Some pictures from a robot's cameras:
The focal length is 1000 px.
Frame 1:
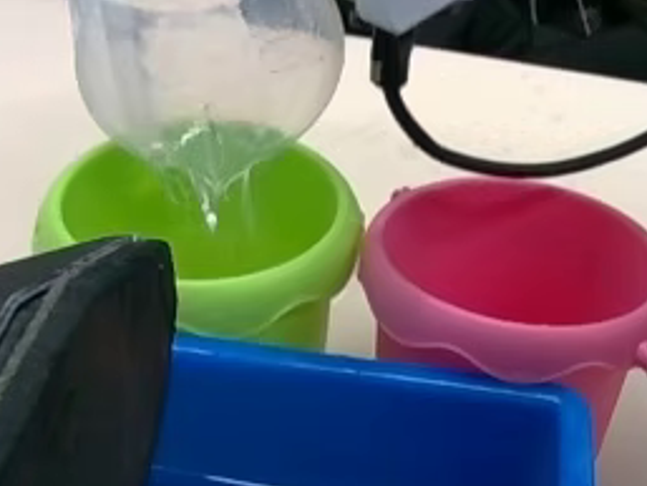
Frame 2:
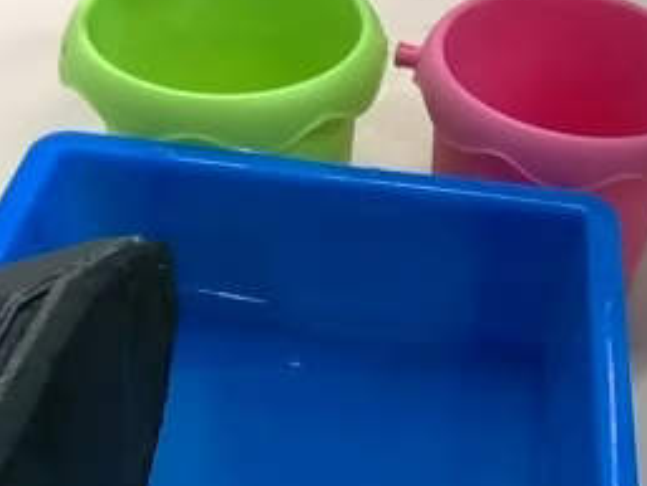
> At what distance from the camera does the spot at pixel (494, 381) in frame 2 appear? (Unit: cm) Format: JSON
{"result_cm": 32.7}
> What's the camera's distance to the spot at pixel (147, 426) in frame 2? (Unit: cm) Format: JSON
{"result_cm": 9.2}
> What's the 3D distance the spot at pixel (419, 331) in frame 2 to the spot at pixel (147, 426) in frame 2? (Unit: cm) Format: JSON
{"result_cm": 24.8}
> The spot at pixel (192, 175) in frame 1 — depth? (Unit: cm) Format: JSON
{"result_cm": 35.4}
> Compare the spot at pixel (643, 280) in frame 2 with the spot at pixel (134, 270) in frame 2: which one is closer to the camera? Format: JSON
{"result": "spot at pixel (134, 270) in frame 2"}
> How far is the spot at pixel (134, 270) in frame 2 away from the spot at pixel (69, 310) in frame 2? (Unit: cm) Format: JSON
{"result_cm": 1.4}
